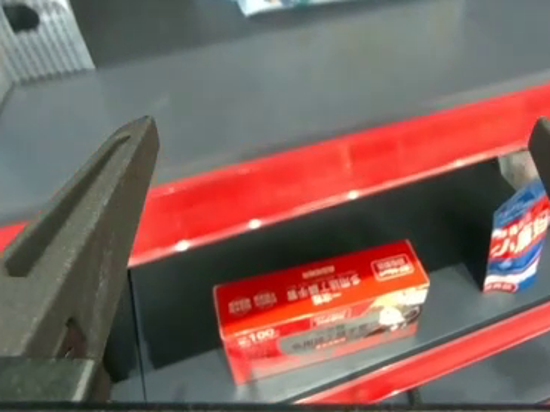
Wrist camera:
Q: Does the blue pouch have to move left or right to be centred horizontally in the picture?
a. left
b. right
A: a. left
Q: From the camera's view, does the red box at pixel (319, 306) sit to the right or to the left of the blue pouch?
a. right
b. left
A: b. left
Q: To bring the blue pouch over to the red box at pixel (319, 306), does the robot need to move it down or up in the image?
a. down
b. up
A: a. down
